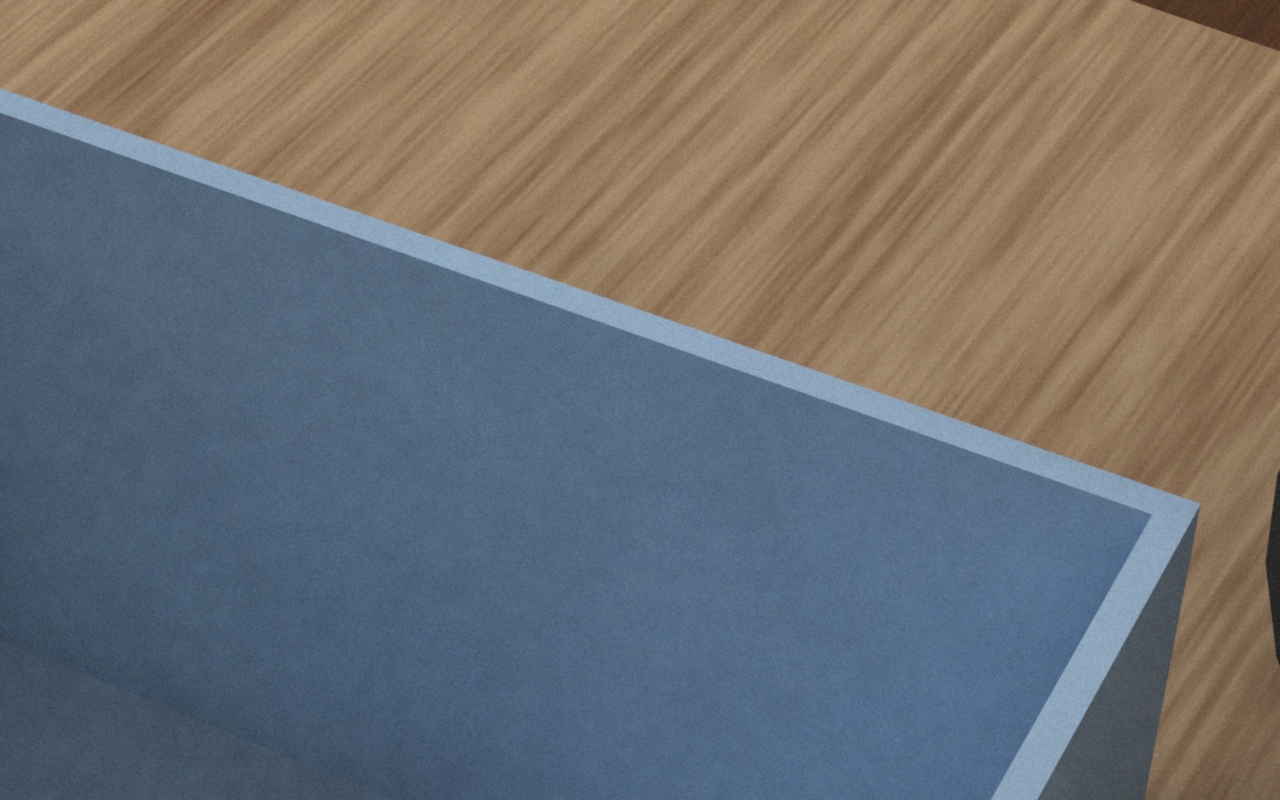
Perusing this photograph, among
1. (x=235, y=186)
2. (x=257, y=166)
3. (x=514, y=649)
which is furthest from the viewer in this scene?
(x=257, y=166)

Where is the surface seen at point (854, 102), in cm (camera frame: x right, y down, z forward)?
(4.4, -6.1, 70.3)

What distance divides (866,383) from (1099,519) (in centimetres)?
19.5

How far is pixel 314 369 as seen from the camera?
49.9cm

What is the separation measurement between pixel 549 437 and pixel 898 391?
0.539 feet

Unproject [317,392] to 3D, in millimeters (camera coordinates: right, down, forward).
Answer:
(-47, -1, 502)

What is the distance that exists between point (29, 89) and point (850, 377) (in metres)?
0.185

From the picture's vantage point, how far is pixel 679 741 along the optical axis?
0.512 metres

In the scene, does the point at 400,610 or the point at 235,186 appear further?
the point at 400,610

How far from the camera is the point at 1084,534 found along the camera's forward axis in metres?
0.448

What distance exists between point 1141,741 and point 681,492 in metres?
0.072

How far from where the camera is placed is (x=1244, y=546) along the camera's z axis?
60.9cm

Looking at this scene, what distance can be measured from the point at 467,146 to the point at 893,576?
0.242 m

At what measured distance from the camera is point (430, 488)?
503mm

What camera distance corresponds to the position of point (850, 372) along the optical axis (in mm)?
641

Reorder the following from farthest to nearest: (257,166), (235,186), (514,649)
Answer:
(257,166), (514,649), (235,186)

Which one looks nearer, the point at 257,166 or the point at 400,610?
the point at 400,610

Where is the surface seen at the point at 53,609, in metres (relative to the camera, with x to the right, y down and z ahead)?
(-0.097, 0.035, 0.567)

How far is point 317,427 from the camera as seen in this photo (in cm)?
50.7

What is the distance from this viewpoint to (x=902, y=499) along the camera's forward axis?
0.460 metres

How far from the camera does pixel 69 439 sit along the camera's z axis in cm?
53.6

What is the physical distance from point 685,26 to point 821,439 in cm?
27.5

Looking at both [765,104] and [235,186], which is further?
[765,104]
